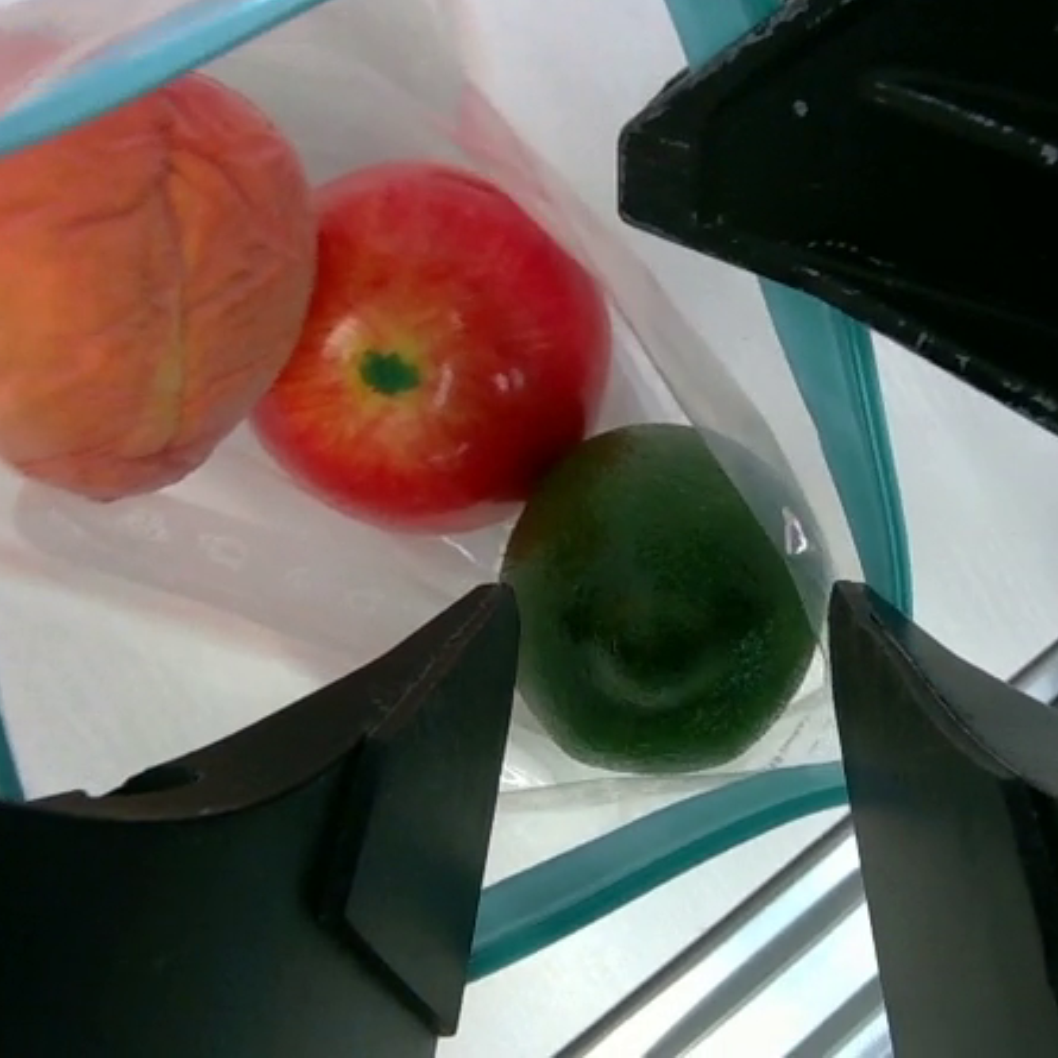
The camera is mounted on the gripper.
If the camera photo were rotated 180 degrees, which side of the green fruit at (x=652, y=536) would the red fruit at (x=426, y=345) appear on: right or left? right
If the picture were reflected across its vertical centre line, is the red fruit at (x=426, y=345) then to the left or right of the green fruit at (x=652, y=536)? right
